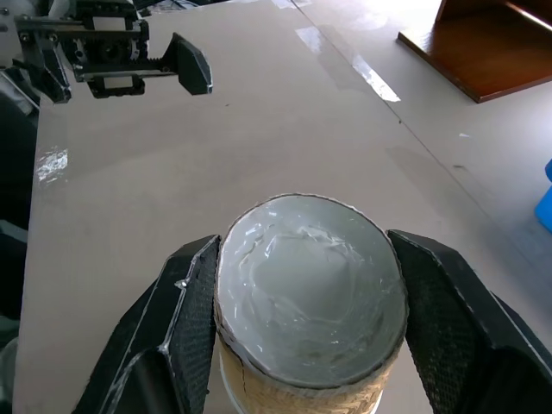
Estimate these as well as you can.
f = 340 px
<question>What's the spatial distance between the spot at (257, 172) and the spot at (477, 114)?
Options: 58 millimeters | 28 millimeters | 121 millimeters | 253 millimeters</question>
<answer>253 millimeters</answer>
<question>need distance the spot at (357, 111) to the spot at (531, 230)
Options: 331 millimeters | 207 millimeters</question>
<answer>207 millimeters</answer>
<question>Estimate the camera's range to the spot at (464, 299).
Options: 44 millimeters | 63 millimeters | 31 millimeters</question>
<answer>63 millimeters</answer>
